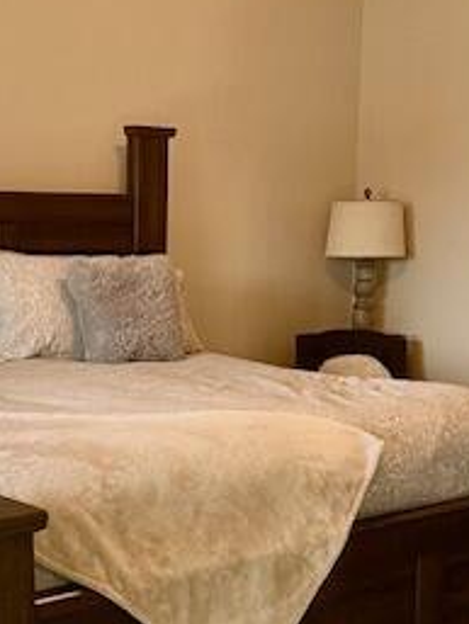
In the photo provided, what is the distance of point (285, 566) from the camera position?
7.88 feet

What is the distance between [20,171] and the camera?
447 cm

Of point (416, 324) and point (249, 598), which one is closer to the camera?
point (249, 598)

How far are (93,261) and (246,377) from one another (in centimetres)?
91

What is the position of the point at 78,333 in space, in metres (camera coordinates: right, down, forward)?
(-0.56, 0.08, 4.02)

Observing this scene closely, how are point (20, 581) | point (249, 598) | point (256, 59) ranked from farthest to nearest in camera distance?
point (256, 59) > point (249, 598) > point (20, 581)

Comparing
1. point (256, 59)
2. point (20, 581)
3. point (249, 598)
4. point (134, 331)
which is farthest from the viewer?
point (256, 59)

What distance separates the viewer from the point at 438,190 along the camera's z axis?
5.34 metres

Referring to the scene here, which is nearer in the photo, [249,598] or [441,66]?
[249,598]

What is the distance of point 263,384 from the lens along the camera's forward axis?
11.2ft

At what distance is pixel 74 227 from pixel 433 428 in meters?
2.10

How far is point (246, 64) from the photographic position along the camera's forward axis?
17.0ft

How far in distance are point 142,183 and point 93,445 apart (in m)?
2.45

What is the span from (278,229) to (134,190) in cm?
92

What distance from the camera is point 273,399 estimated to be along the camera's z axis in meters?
3.16

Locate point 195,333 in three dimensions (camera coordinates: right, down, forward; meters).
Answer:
(-0.16, 0.09, 4.71)

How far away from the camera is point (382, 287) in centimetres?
562

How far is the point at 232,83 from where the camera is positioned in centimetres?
515

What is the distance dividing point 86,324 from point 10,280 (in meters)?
0.33

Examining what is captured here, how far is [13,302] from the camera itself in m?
4.00

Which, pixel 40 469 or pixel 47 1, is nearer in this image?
pixel 40 469

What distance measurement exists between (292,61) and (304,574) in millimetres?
3403

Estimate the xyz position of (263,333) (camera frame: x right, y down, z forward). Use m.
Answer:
(0.14, 0.11, 5.34)
